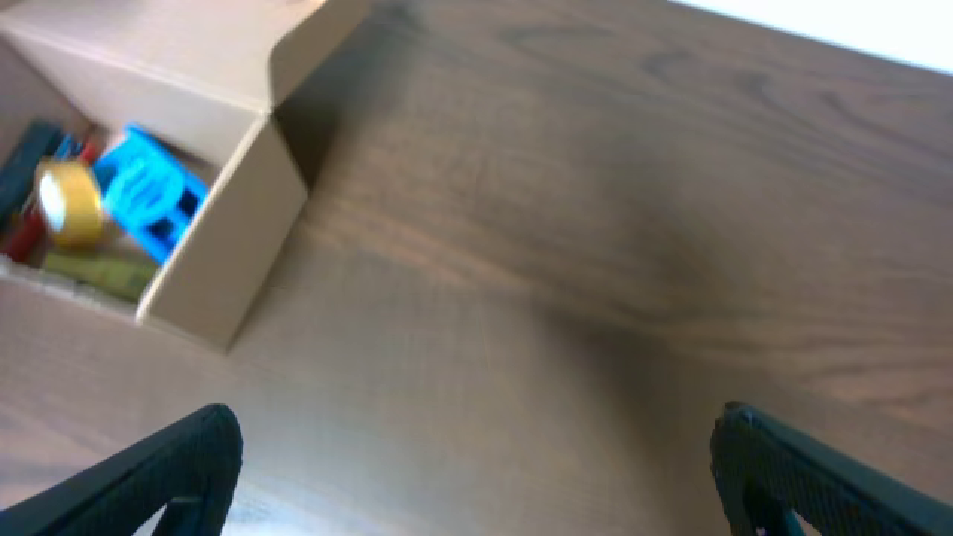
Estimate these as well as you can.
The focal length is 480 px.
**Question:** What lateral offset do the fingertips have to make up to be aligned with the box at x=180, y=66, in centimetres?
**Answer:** 18.1 left

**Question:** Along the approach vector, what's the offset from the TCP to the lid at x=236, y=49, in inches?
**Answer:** 10.3

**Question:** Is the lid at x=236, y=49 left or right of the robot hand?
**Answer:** left

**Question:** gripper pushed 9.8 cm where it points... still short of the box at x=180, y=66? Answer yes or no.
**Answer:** Yes

